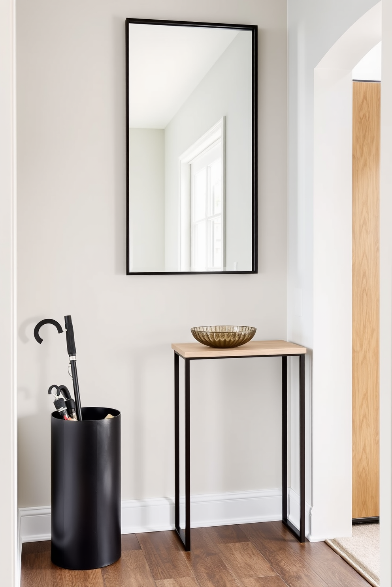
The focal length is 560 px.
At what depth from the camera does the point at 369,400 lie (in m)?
2.71

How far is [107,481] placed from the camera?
7.54ft

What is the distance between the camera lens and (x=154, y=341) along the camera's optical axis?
2.71m

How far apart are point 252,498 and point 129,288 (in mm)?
1215

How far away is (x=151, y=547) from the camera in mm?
2486

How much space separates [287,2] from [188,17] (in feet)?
1.67

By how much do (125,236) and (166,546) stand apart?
1424 millimetres

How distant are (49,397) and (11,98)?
1.54 meters

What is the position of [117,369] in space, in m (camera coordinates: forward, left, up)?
(2.67, 0.37, -0.36)

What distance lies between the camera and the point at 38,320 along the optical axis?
2574 mm

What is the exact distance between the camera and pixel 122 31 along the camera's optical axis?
2.62m

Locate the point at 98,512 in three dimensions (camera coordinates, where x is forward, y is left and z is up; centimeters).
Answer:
(228, 40, -89)

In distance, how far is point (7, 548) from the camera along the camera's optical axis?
1323 mm

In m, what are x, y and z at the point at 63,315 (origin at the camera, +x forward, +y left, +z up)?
(2.60, 0.61, -0.10)

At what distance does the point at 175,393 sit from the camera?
2.60m

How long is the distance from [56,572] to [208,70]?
2.34m

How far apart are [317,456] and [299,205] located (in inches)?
45.8

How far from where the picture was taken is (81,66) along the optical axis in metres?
2.58
